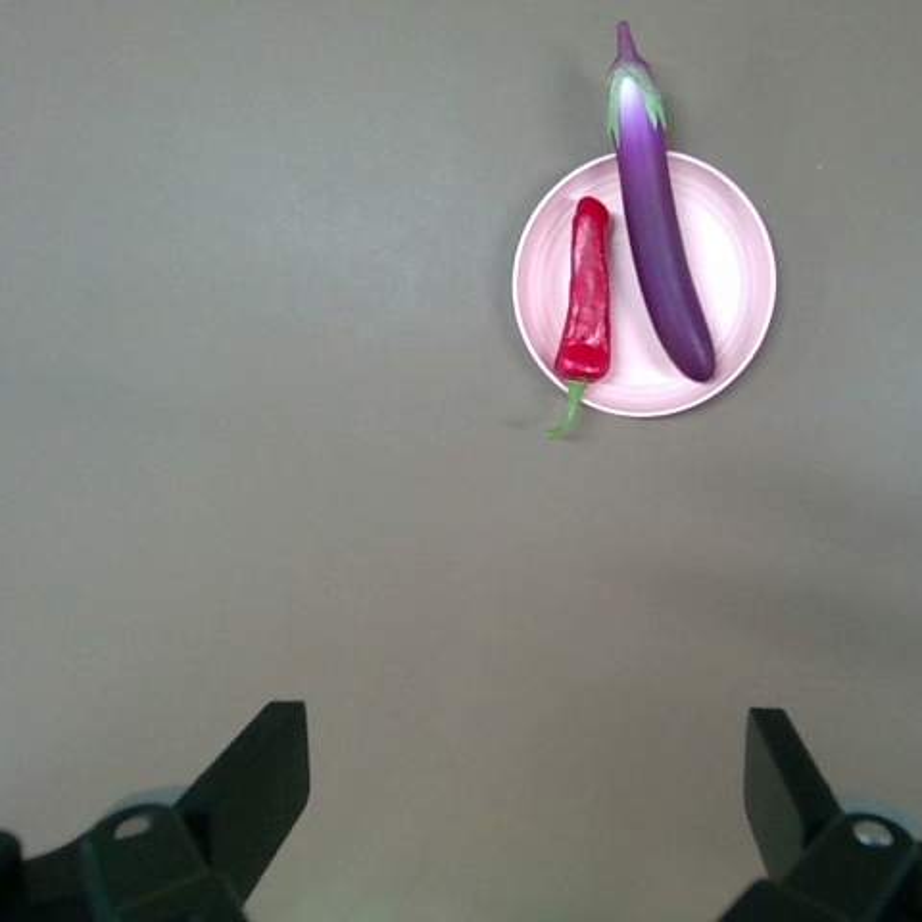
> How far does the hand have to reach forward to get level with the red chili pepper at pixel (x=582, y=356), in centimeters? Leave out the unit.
40.6
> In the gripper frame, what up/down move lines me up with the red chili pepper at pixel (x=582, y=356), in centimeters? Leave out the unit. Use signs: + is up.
11.2
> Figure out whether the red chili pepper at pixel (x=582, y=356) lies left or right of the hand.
right
